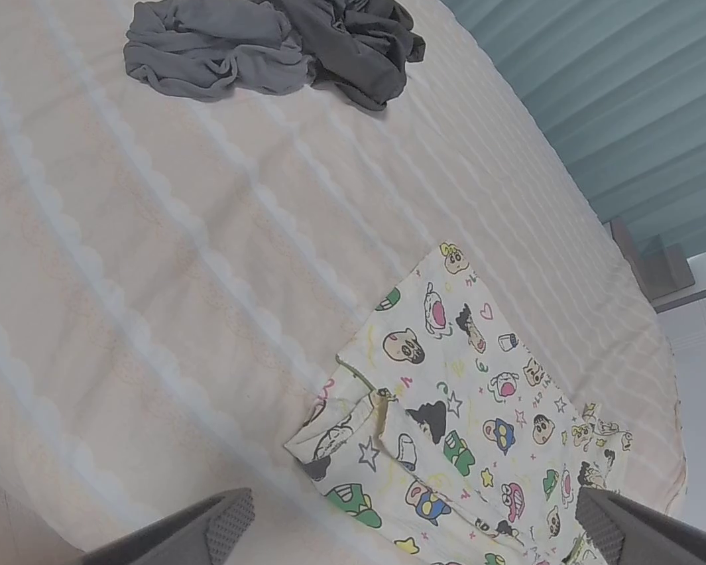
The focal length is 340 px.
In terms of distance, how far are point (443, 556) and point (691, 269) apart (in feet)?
5.88

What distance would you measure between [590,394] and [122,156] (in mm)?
725

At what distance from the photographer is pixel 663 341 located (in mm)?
741

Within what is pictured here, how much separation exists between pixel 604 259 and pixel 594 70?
0.84 meters

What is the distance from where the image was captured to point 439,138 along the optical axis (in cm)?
54.6

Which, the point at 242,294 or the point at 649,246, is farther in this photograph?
the point at 649,246

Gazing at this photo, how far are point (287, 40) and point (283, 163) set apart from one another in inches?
5.76

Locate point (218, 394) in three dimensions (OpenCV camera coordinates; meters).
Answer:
(-0.092, 0.072, 0.220)

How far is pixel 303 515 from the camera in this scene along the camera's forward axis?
0.21 meters

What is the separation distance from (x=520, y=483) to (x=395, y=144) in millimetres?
467

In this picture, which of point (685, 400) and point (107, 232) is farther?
point (685, 400)

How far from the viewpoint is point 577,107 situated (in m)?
1.21

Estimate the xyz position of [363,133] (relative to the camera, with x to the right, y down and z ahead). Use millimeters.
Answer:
(10, -190, 428)

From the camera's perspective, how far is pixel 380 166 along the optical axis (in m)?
0.42

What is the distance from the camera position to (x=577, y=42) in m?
1.05

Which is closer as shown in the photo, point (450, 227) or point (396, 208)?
point (396, 208)

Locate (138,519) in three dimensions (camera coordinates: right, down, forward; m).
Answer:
(-0.133, 0.133, 0.161)

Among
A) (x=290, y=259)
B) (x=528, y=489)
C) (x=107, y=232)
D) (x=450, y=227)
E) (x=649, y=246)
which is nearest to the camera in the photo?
(x=107, y=232)

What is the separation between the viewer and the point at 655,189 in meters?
1.21

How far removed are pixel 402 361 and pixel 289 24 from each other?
0.37 m

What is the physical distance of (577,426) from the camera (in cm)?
43.5

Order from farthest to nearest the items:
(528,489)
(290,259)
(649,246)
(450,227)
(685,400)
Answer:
(649,246) > (685,400) > (450,227) > (528,489) > (290,259)

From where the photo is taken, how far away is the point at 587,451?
1.446ft
